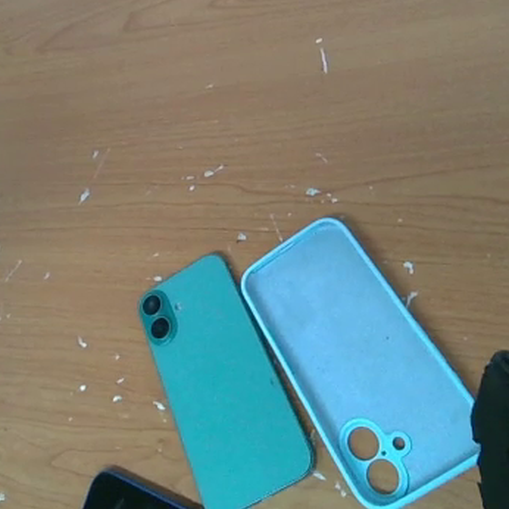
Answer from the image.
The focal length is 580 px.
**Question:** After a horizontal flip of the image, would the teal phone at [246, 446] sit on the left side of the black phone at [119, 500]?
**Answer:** yes

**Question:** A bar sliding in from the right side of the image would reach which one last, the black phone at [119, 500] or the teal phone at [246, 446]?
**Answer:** the black phone

